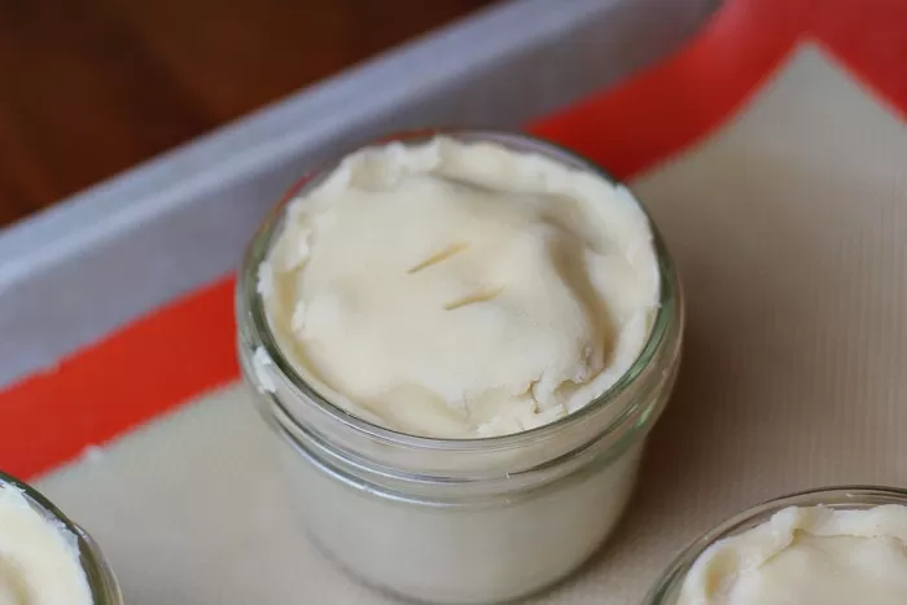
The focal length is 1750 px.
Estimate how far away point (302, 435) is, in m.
0.275
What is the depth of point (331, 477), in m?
0.276
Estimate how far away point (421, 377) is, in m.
0.265
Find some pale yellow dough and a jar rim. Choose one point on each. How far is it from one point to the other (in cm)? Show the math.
Pale yellow dough: pixel (461, 289), depth ≈ 27.1 cm
Jar rim: pixel (458, 443), depth ≈ 25.8 cm
Difference across the image ≈ 2.3 cm
Depth difference = 27.1 − 25.8 = 1.3 cm
Straight-line distance = √(difference across the image² + depth difference²) = √(2.3² + 1.3²) = 2.6 cm
